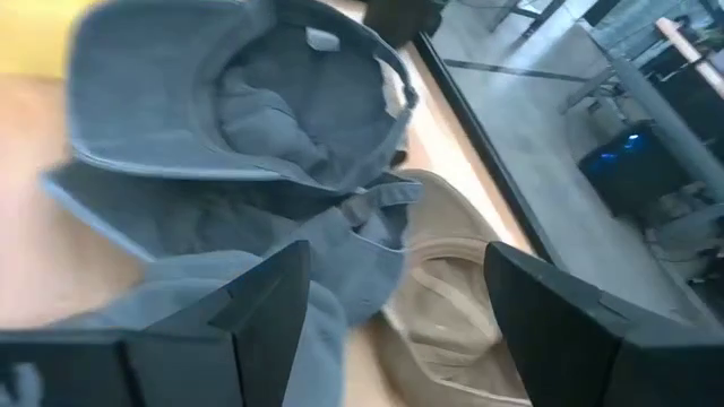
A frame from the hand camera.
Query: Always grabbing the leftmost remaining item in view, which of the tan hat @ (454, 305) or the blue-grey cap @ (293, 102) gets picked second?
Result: the tan hat
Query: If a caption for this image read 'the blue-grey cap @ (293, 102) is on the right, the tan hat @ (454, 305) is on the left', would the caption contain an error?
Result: yes
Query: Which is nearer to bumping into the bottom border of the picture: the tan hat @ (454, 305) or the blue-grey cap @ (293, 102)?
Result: the tan hat
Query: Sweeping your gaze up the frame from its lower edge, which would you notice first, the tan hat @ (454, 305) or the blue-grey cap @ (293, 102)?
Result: the tan hat
